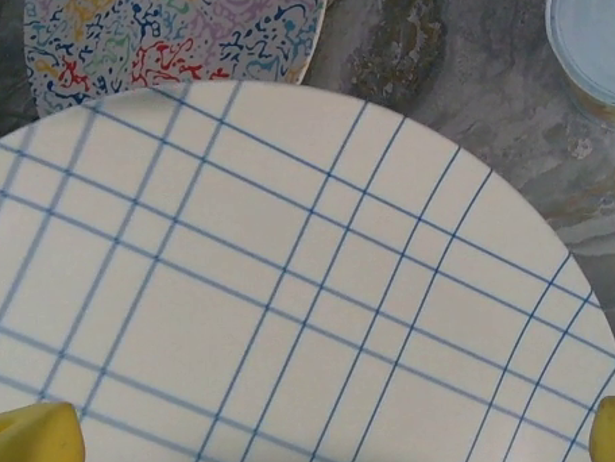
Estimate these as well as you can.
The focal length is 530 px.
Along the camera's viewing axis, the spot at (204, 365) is sixteen centimetres out.
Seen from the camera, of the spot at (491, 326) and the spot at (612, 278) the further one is the spot at (612, 278).
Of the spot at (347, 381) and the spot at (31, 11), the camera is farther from the spot at (31, 11).
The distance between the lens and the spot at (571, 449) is seventeen centimetres.
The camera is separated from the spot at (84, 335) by sixteen centimetres.
